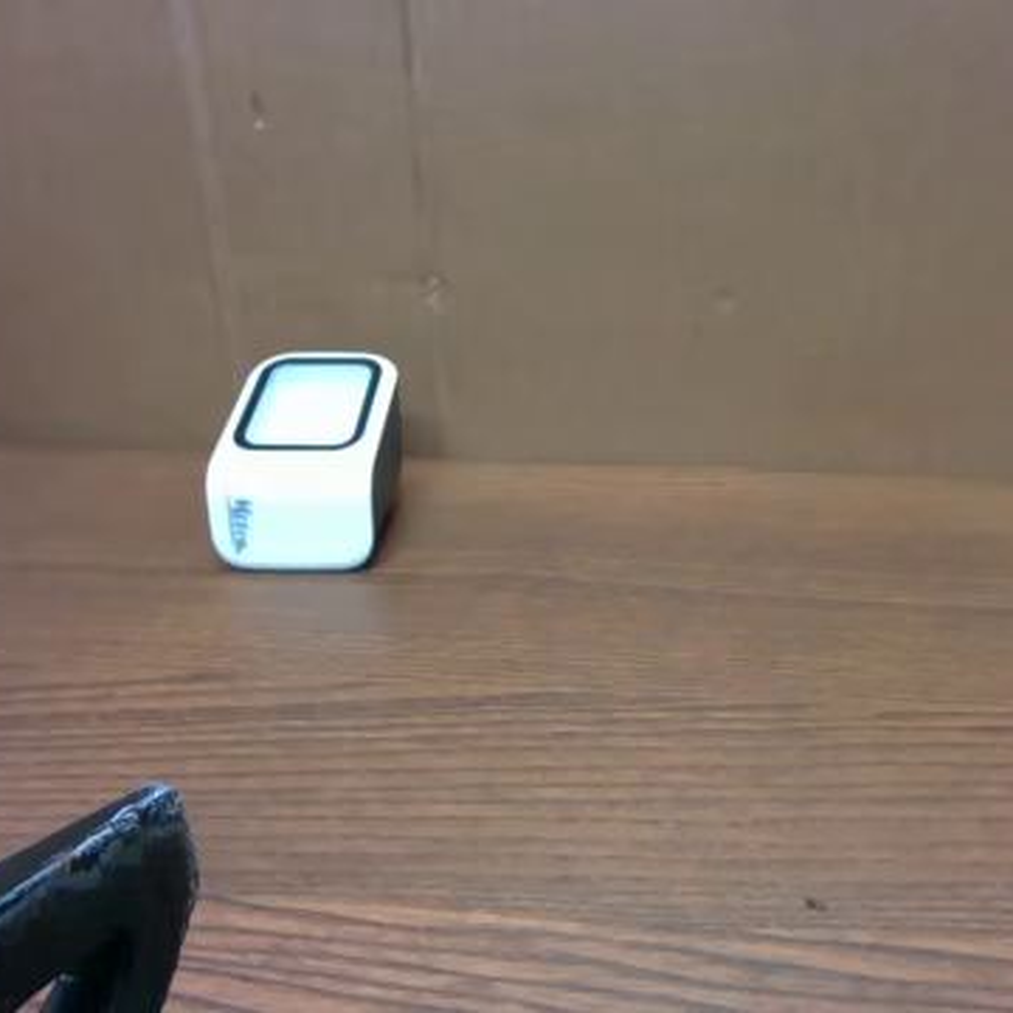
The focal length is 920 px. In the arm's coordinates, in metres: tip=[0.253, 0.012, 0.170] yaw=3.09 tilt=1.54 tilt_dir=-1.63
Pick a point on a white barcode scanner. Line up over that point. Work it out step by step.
White barcode scanner: pixel (302, 476)
Going straight down, the gripper lands: below the picture
Offset right in the picture ≈ -0.172 m
Offset up in the picture ≈ 0.371 m
Picture right, in the arm's axes = (cos(yaw), sin(yaw)) = (cos(3.09), sin(3.09)) = (-0.999, 0.052)
Picture up, in the arm's axes = (-sin(yaw), cos(yaw)) = (-0.052, -0.999)
Move = offset right × picture right + offset up × picture up = -0.172 × (-0.999, 0.052) + 0.371 × (-0.052, -0.999) = (0.153, -0.380) m
New position = tip + move = (0.253, 0.012) + (0.153, -0.380) = (0.406, -0.368) m
Distance to move = √(0.153² + (-0.380)²) = 0.410 m
Lined up already (within 0.02 m)? 0.410 ≥ 0.02, so no
